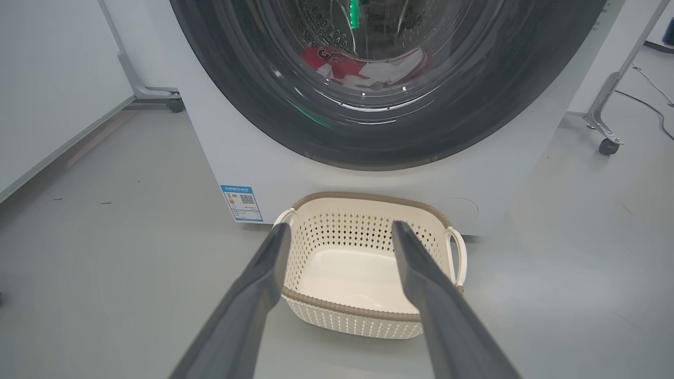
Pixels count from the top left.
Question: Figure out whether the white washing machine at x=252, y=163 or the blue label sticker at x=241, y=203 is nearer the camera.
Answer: white washing machine

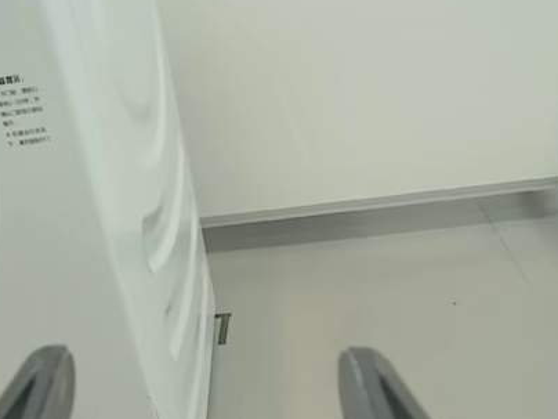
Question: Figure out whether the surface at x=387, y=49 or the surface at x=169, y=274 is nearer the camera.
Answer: surface at x=169, y=274

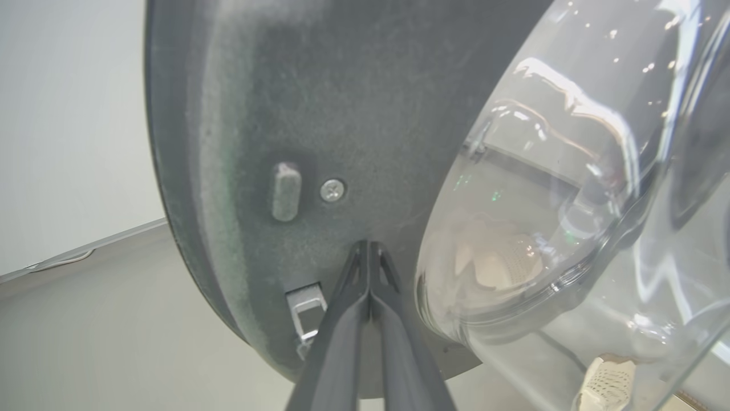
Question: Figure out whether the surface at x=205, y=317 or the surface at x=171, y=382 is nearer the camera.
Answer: surface at x=171, y=382

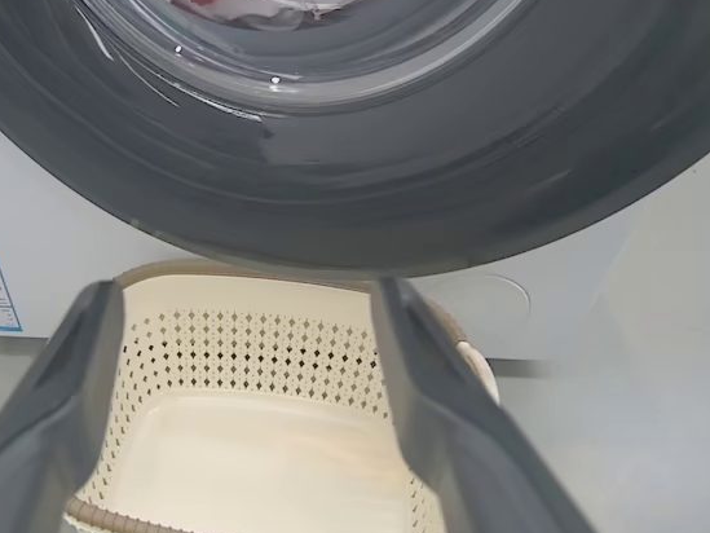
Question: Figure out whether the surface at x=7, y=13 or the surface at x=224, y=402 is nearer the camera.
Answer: surface at x=7, y=13

